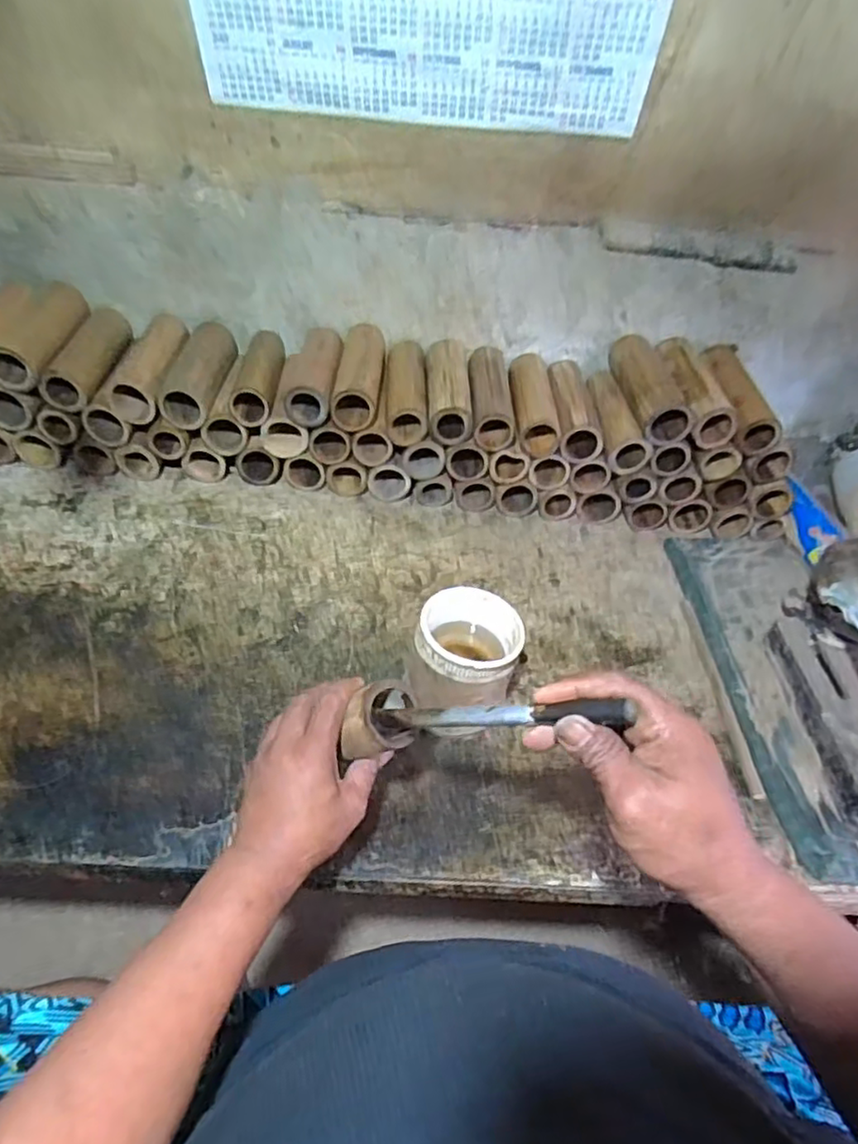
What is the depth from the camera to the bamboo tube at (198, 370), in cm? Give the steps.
Edges: (222, 325), (172, 426)
Physical size across the view ≈ 14.4 cm
Apparent size = √((222 - 172)² + (426 - 325)²) = 113 px
Focal length ≈ 660 px
Distance from the camera = focal length × physical size / apparent size = 660 × 14.4 / 113 = 84.1 cm
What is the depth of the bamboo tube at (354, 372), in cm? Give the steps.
Edges: (365, 324), (350, 434)
Physical size across the view ≈ 14.3 cm
Apparent size = √((365 - 350)² + (434 - 324)²) = 111 px
Distance from the camera = focal length × physical size / apparent size = 660 × 14.3 / 111 = 85.0 cm
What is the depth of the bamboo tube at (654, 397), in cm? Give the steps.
Edges: (622, 337), (677, 442)
Physical size across the view ≈ 15.4 cm
Apparent size = √((677 - 622)² + (442 - 337)²) = 119 px
Distance from the camera = focal length × physical size / apparent size = 660 × 15.4 / 119 = 85.4 cm
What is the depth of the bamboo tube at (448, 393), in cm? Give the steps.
Edges: (446, 340), (451, 446)
Physical size across the view ≈ 13.9 cm
Apparent size = √((451 - 446)² + (446 - 340)²) = 106 px
Distance from the camera = focal length × physical size / apparent size = 660 × 13.9 / 106 = 86.5 cm
